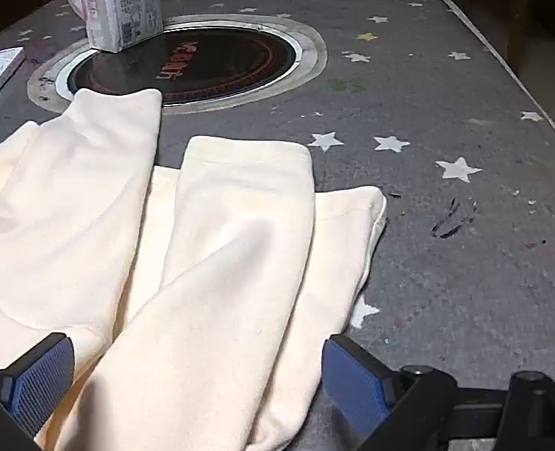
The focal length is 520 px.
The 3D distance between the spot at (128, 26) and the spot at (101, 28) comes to 3 centimetres.
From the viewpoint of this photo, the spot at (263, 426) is 17 centimetres away.
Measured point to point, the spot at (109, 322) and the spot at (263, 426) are 8 centimetres apart.
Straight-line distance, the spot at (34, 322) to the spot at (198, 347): 8 centimetres.
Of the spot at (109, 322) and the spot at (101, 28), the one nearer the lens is the spot at (109, 322).
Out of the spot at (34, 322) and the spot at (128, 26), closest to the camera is the spot at (34, 322).
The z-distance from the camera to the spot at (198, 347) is 19 centimetres.
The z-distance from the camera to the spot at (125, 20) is 54 centimetres.
